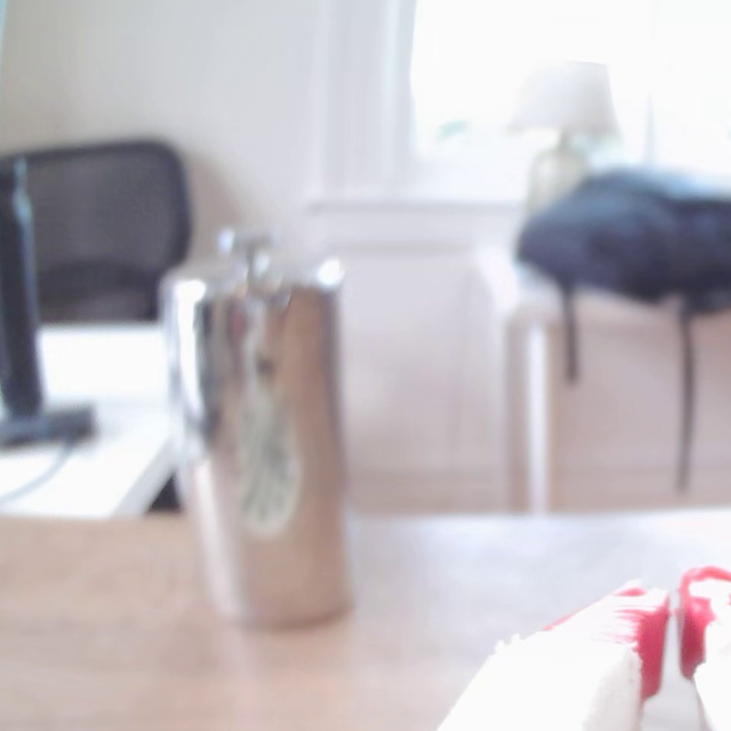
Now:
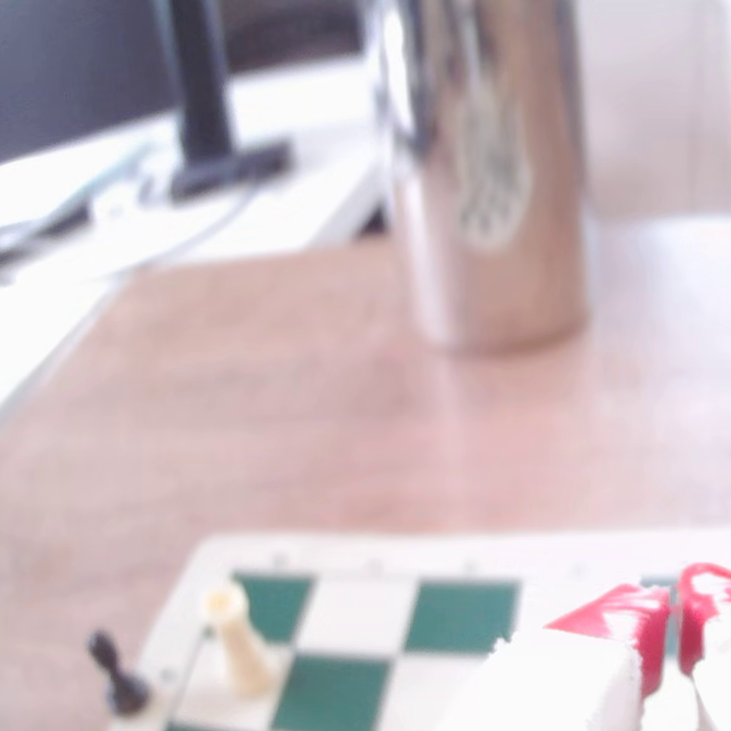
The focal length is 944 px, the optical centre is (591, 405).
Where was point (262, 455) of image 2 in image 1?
[98, 696]
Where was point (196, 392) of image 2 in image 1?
[37, 635]
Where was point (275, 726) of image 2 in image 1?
out of view
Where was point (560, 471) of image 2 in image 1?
[335, 726]
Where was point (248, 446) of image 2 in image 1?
[85, 687]
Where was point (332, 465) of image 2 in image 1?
[154, 710]
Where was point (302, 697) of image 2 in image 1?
out of view
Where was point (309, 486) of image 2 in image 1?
[139, 725]
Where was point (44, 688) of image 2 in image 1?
out of view
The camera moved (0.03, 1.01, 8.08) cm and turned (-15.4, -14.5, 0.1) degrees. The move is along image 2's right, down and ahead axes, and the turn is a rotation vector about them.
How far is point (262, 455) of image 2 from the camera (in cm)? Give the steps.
In image 1: (98, 696)
Lens distortion: too large to triangulate
Depth ≈ 36.8 cm
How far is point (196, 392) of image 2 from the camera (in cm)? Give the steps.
In image 1: (37, 635)
Lens distortion: too large to triangulate
Depth ≈ 41.7 cm
